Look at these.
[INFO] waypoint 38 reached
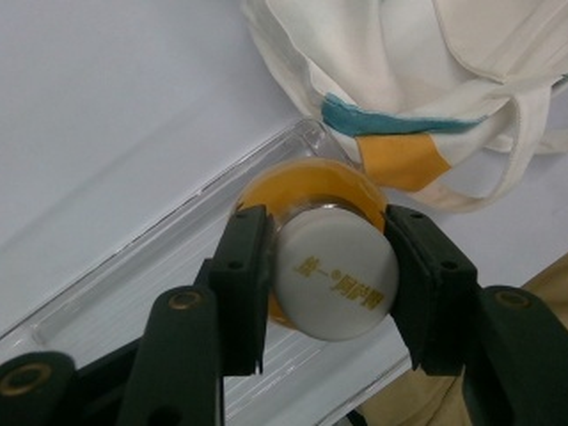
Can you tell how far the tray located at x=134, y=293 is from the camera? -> 29.4 centimeters
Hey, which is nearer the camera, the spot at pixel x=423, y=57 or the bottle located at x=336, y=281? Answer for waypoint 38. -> The bottle located at x=336, y=281
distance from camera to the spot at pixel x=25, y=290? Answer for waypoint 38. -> 28.8 centimeters
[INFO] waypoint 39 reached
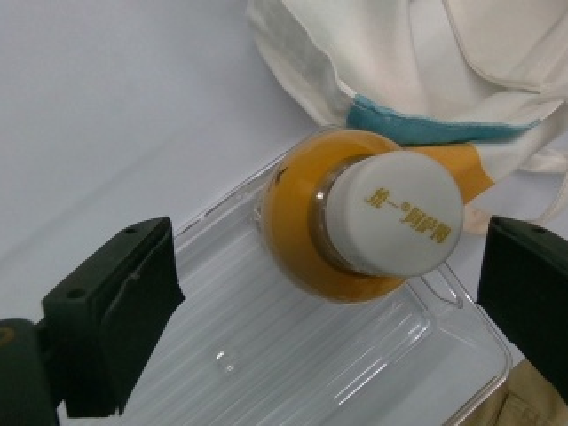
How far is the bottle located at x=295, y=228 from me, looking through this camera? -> 11.9 centimeters
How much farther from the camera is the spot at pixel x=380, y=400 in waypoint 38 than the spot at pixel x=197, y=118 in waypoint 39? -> 15.7 centimeters
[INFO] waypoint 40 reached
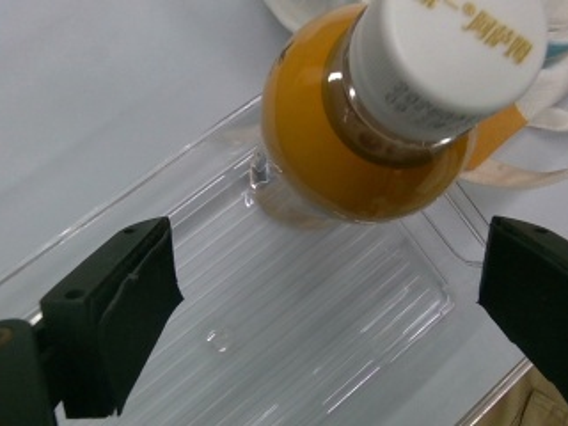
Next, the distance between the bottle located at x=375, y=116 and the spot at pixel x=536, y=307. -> 5.2 centimeters
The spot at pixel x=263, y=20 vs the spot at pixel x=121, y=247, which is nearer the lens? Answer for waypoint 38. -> The spot at pixel x=263, y=20
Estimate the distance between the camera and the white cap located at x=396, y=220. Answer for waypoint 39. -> 8.8 centimeters
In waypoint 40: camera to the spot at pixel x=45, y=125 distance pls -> 21.3 centimeters
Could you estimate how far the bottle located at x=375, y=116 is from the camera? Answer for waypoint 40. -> 7.3 centimeters
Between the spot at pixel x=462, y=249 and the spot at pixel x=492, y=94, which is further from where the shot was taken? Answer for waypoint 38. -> The spot at pixel x=462, y=249
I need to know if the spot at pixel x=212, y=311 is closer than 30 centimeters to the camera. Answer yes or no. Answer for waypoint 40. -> Yes
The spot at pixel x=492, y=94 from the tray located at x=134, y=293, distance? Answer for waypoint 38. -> 27.7 centimeters
